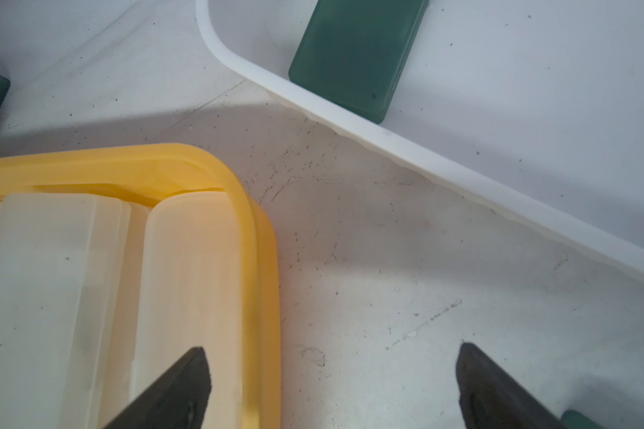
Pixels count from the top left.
How far the fingers are from the yellow tray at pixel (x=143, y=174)? Use inches. Just the number.
6
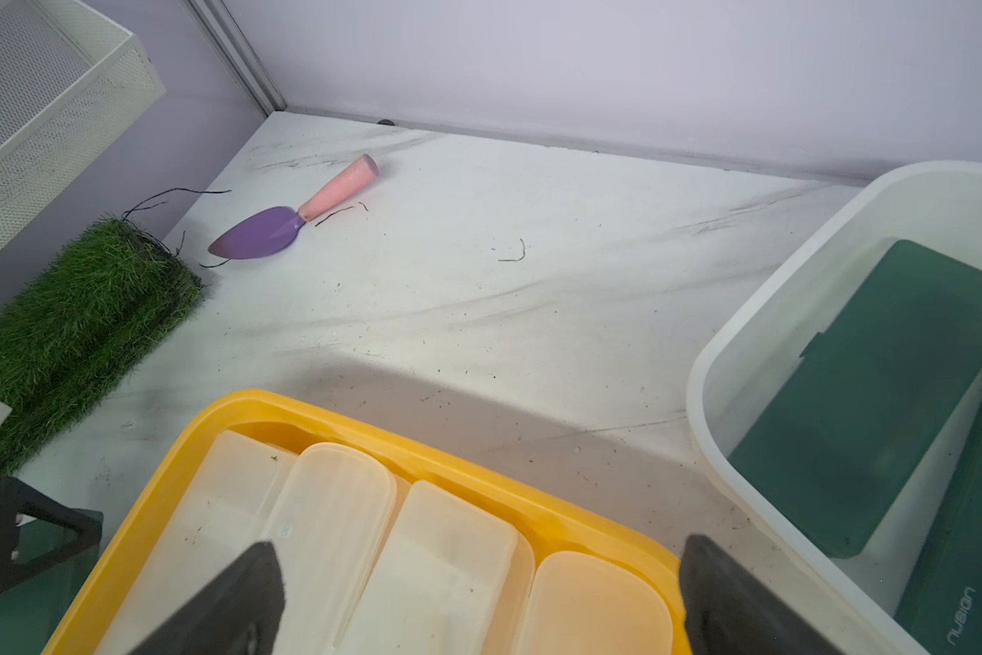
How far the fingers are from the pink handle? Use inches. Just the number.
17
